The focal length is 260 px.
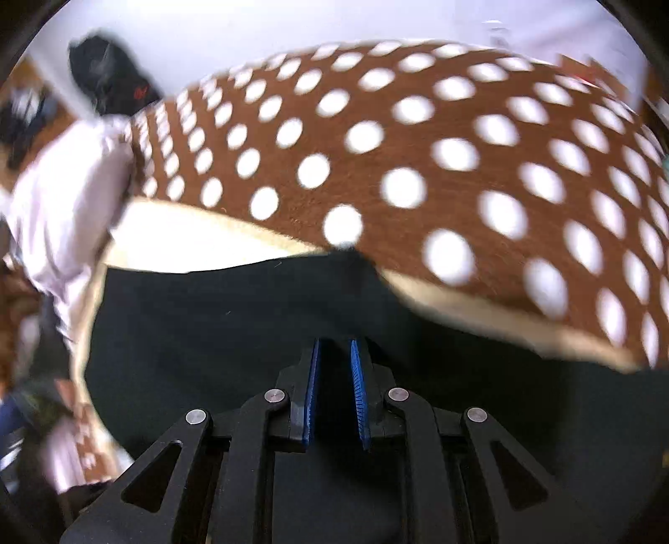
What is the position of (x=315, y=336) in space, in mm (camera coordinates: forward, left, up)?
(130, 9, -28)

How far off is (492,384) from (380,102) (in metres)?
0.194

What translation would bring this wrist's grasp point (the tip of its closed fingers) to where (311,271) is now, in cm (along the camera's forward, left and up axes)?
(1.1, 1.3, 4.1)

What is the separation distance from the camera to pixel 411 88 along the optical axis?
148 millimetres

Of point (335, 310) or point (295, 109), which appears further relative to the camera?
point (295, 109)

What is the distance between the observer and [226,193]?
18.9cm

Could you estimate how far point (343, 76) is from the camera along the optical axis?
171 mm

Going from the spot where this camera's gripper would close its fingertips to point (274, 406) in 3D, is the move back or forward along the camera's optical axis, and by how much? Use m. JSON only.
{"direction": "back", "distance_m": 0.057}

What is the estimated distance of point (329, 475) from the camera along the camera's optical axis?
0.351 ft

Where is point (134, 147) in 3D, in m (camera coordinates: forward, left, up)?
(0.304, 0.348, 0.234)

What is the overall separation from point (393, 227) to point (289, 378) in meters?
0.094

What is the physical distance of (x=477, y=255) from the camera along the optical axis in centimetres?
11.9

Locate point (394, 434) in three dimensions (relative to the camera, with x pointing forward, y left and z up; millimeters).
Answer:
(64, -18, -45)

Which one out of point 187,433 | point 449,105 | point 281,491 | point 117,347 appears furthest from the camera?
point 117,347

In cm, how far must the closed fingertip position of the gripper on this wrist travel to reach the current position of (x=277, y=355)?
3.2

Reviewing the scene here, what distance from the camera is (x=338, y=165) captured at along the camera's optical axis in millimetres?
156

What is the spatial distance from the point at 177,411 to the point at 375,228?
0.610ft

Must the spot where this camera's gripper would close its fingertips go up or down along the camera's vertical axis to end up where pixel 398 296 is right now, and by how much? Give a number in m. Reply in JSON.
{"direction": "up", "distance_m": 0.029}

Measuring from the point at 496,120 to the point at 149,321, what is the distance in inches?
12.27

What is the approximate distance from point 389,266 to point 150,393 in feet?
0.680

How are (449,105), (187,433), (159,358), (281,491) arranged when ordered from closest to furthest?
(187,433)
(281,491)
(449,105)
(159,358)

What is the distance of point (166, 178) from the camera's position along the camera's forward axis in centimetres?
23.3

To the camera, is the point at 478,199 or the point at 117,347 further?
the point at 117,347

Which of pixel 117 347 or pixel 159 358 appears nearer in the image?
pixel 159 358

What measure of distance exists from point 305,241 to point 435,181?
3.39 inches

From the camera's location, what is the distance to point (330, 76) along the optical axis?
0.575 feet

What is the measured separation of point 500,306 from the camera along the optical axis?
0.109 m
